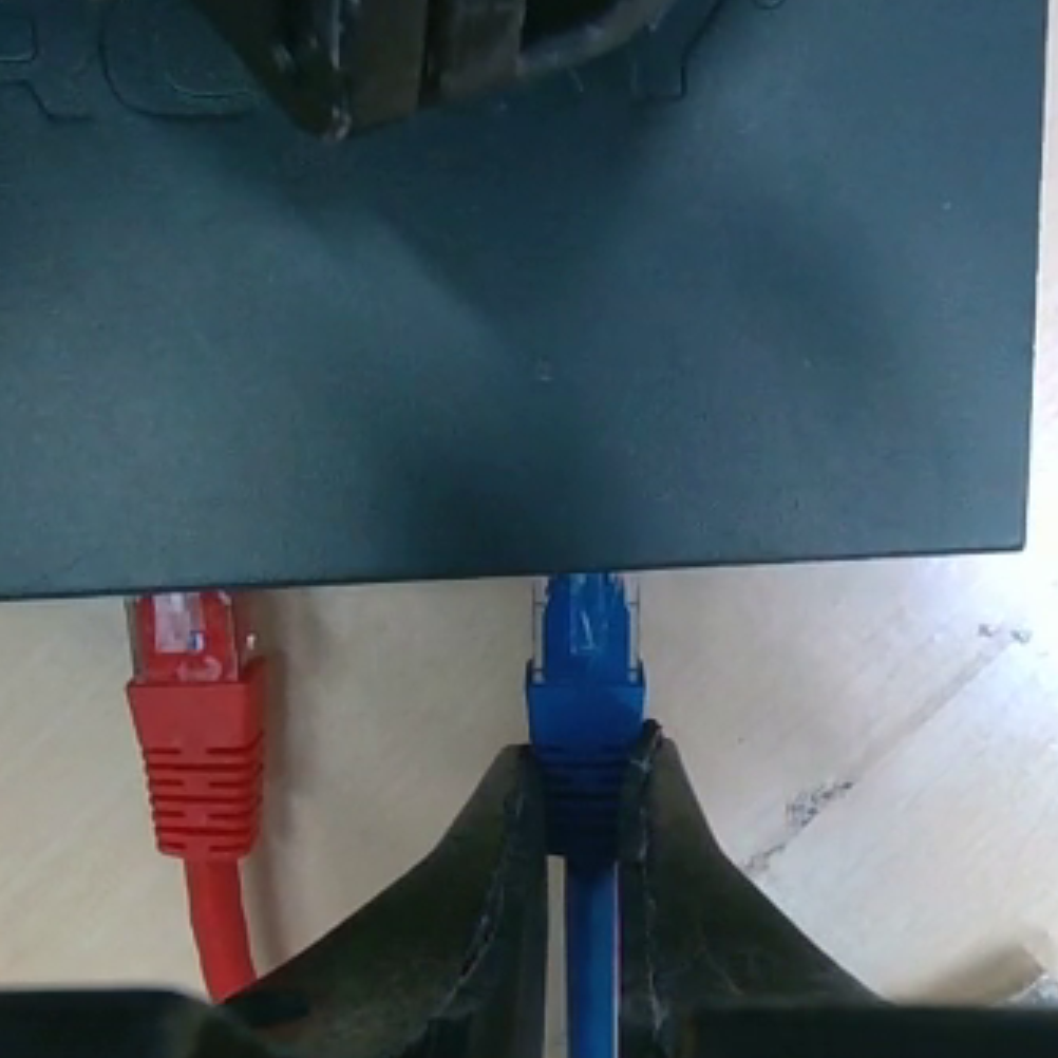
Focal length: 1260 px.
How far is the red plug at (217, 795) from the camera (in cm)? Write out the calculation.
Real size ≈ 1.2 cm
Edges: (150, 795), (261, 795)
Apparent size = 261 − 150 = 111 px
Depth = focal length × real size ÷ apparent size = 1260 × 1.2 ÷ 111 = 13.6 cm
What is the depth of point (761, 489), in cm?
12.7
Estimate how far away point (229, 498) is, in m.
0.12
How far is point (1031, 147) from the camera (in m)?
0.12
